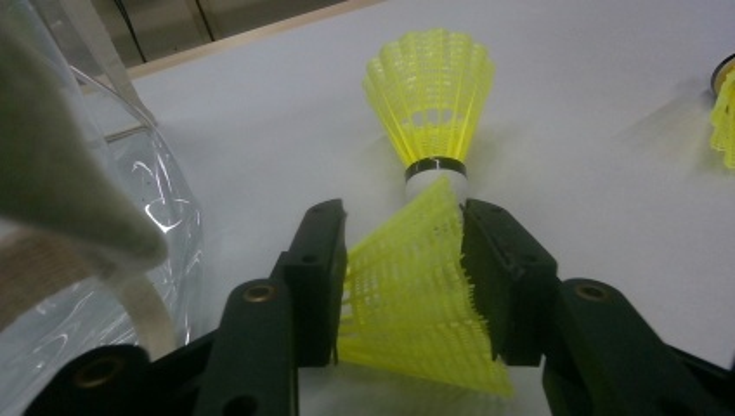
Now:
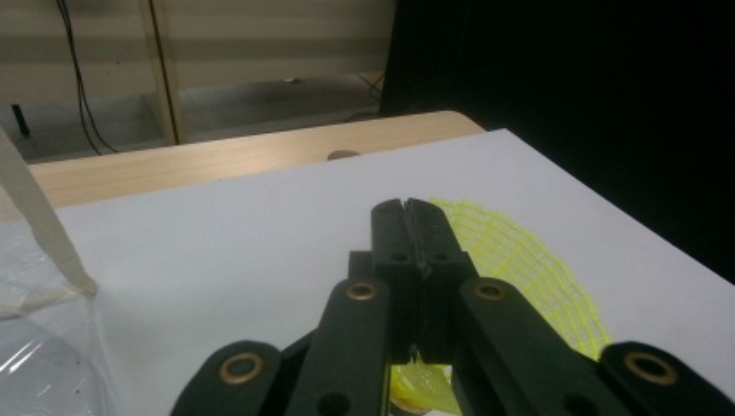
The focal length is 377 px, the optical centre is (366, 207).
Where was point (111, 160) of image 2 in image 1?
[165, 61]
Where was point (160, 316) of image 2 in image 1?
[215, 129]
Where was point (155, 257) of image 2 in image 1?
[206, 96]
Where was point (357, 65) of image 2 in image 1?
out of view
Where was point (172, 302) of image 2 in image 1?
[225, 119]
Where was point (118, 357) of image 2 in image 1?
[182, 158]
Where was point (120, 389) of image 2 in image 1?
[186, 175]
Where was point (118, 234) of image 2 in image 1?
[173, 89]
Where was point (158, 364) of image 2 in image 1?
[217, 157]
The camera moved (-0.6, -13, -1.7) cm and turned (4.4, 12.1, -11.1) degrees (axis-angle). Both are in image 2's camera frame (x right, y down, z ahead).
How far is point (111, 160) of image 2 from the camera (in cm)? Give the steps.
Match in image 1: (165, 61)
Lens distortion: small
Without the rotation = (165, 61) rotated by (-4.4, -12.1, 11.1) degrees = (93, 28)
Disparity in y = 28 - 160 = -132 px
Pixels from centre = 28 - 207 = -179 px
Depth = (focal length * move down - pixels from centre * move ahead) / disparity = (377 * (-13) - (-179) * (-1.7)) / (-132) = (-4901 - 304.3) / (-132) = -5205.3 / (-132) = 39.4 cm
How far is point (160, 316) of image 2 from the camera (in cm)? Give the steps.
Match in image 1: (215, 129)
Lens distortion: small
Without the rotation = (215, 129) rotated by (-4.4, -12.1, 11.1) degrees = (134, 114)
Disparity in y = 114 - 316 = -202 px
Pixels from centre = 114 - 207 = -93 px
Depth = (focal length * move down - pixels from centre * move ahead) / disparity = (377 * (-13) - (-93) * (-1.7)) / (-202) = (-4901 - 158.1) / (-202) = -5059.1 / (-202) = 25.0 cm
